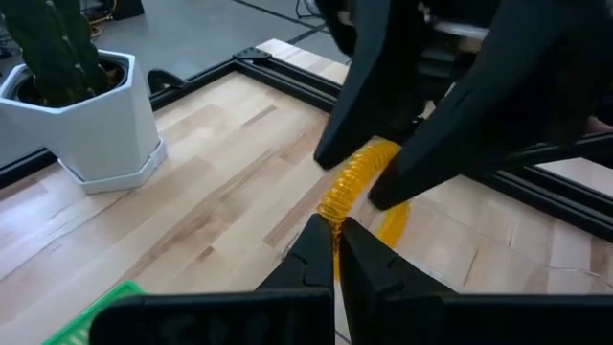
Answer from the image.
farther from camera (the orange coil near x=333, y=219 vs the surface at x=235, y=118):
the surface at x=235, y=118
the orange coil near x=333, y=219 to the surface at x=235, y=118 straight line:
50.5 cm
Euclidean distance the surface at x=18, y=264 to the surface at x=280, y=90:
49.1 cm
